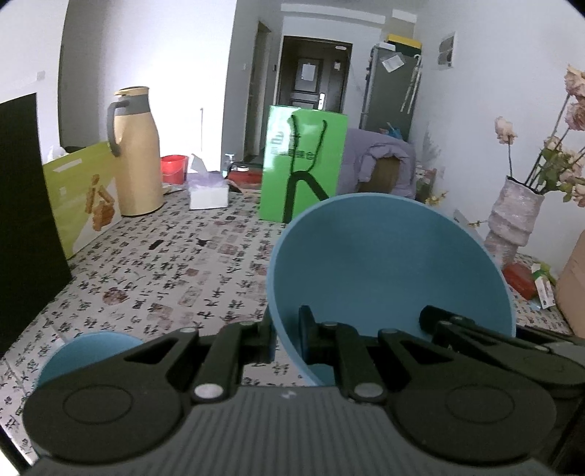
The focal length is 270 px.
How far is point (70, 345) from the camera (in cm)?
19.6
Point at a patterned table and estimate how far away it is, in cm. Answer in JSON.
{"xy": [175, 278], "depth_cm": 45.5}
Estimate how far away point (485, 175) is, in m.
1.260
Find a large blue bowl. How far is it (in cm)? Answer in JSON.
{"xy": [387, 278], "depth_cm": 20.7}
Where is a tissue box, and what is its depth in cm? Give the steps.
Position in the image: (208, 192)
Opposite edges: (186, 183), (225, 180)
Span in pixels = √((225 - 186)² + (183 - 180)²) = 39 px
Actual span ≈ 10.4 cm
Depth = focal length × actual span / span in pixels = 270 × 10.4 / 39 = 72.0 cm
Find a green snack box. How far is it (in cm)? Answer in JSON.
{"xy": [84, 197], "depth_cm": 45.7}
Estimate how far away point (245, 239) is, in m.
0.594
